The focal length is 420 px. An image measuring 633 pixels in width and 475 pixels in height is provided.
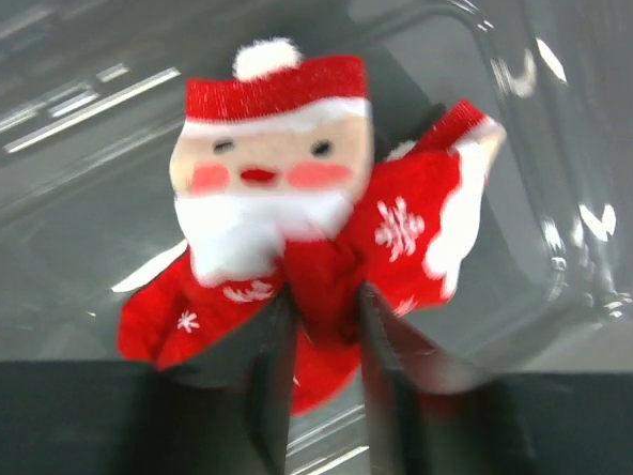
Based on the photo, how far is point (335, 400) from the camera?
9.45 inches

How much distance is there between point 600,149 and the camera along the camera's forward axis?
0.217 metres

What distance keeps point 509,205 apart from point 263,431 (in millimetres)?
202

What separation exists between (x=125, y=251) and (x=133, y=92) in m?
0.074

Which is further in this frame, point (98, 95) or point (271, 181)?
point (98, 95)

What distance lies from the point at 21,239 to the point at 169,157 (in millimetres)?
78

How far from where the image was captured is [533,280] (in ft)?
0.800

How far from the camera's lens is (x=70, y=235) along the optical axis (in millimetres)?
198

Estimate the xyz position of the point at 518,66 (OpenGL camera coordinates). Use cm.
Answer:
(10.4, 8.8, -21.1)

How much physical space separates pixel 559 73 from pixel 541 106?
0.017 metres

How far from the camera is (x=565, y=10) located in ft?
0.639

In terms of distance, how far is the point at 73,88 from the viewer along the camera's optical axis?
18.5 cm

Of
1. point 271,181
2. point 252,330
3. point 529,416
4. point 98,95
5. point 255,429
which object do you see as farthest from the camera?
point 98,95

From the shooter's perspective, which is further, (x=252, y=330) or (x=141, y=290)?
(x=141, y=290)

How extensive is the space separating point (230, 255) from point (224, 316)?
2.5 centimetres

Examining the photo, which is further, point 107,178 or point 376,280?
point 107,178

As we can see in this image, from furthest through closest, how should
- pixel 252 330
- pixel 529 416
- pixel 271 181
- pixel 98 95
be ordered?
1. pixel 98 95
2. pixel 271 181
3. pixel 252 330
4. pixel 529 416

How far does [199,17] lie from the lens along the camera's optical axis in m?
0.186

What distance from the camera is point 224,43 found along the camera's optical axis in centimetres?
19.0

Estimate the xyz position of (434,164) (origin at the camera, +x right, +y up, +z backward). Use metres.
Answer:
(0.044, 0.027, -0.155)

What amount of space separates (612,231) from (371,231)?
0.594 feet

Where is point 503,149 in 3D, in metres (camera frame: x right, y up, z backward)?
(0.100, 0.047, -0.221)

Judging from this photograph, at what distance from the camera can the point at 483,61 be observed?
0.689 feet
